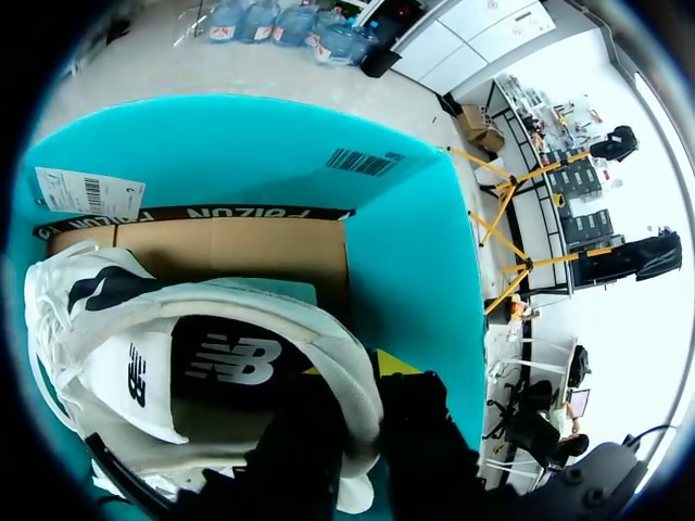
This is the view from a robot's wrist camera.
Seen from the camera, which is farther off, the point at <543, 382> or the point at <528, 316>?
The point at <543, 382> sits farther back.
Going by depth from the camera, is the point at <510, 331> the nearer one relative to the point at <207, 137>? Answer yes or no.
no
How far do you reckon the point at <468, 421> is from the point at <476, 219>?
Looks like 1.91m.
Let me check the distance from the point at <528, 316> to the point at <318, 244>.
Somewhere around 1.81m.
Say how far the point at <543, 382> is from the point at <207, 137>.
2.91m
Determine whether the point at <468, 421> is positioned at a distance of less than 0.2m from the camera. Answer yes or no.
yes
depth from camera for the point at <476, 219>
It's 1.73m away.
Work out how far the point at <318, 244> is from the camera's viewpoint.
0.23m, roughly.
